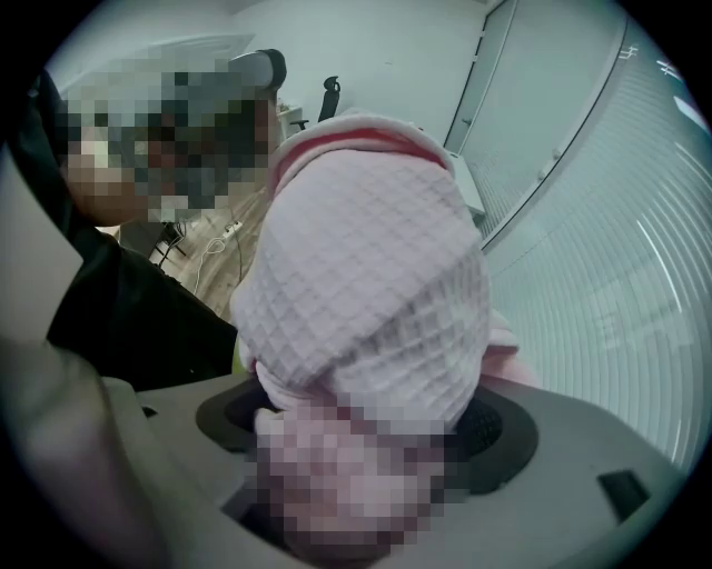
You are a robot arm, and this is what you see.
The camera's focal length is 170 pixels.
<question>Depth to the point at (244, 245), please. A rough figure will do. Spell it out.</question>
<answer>One hundred forty-two centimetres</answer>
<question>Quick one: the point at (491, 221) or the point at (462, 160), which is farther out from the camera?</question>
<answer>The point at (462, 160)</answer>
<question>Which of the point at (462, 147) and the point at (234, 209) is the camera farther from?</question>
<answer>The point at (234, 209)</answer>
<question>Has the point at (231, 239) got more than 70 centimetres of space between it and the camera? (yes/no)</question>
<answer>Yes</answer>
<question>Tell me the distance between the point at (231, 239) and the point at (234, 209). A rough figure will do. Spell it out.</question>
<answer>Fifty-one centimetres</answer>
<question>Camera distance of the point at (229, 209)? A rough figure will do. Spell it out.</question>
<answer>One hundred sixty-three centimetres</answer>
